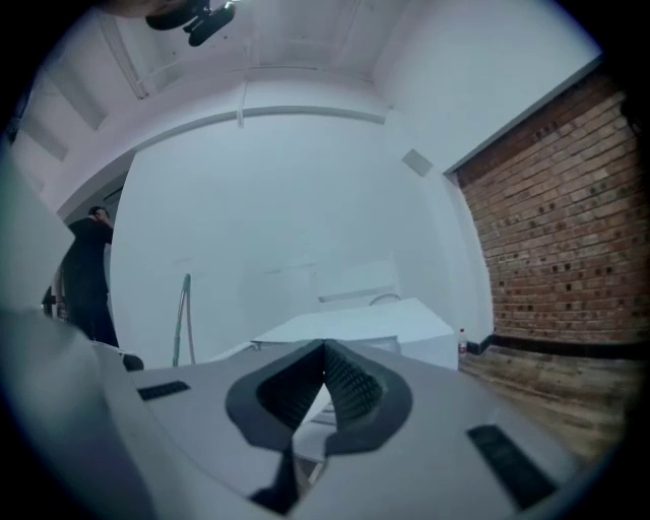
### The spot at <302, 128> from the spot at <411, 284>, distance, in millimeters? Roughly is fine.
It comes to 1336mm.

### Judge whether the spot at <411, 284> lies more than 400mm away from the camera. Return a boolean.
True

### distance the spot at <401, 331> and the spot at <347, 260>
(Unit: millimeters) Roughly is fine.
The distance is about 574mm.

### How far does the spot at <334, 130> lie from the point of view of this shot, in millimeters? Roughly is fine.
The depth is 975mm.

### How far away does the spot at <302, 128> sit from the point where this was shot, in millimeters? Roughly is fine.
The camera is 918mm from the spot at <302, 128>.

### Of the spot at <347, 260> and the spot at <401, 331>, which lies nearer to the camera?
The spot at <401, 331> is closer to the camera.

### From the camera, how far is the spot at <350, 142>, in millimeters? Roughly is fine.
981mm or so.

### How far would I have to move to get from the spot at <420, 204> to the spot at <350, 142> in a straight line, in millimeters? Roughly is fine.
About 708mm, straight-line.

